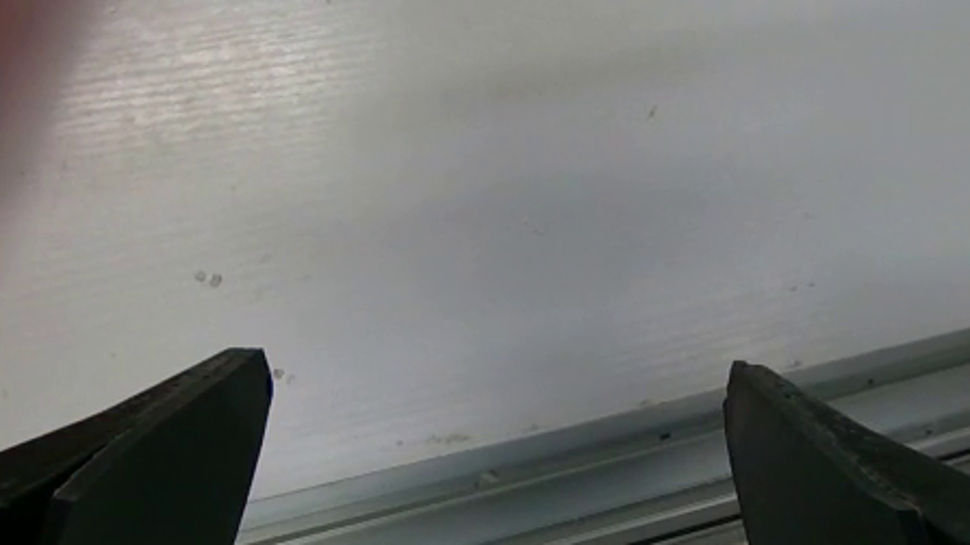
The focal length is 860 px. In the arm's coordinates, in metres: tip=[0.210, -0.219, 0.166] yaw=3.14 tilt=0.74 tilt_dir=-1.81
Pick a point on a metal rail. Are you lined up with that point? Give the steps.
Metal rail: pixel (699, 437)
Going straight down, the gripper lands at: (419, 255)
Offset right in the picture ≈ 0.109 m
Offset up in the picture ≈ -0.076 m
Picture right, in the arm's axes = (cos(yaw), sin(yaw)) = (cos(3.14), sin(3.14)) = (-1.000, 0.002)
Picture up, in the arm's axes = (-sin(yaw), cos(yaw)) = (-0.002, -1.000)
Move = offset right · picture right + offset up · picture up = 0.109 · (-1.000, 0.002) + (-0.076) · (-0.002, -1.000) = (-0.109, 0.076) m
New position = tip + move = (0.210, -0.219) + (-0.109, 0.076) = (0.101, -0.143) m
Length of the move = √((-0.109)² + 0.076²) = 0.133 m
Lined up (within 0.02 m)? 0.133 ≥ 0.02, so no
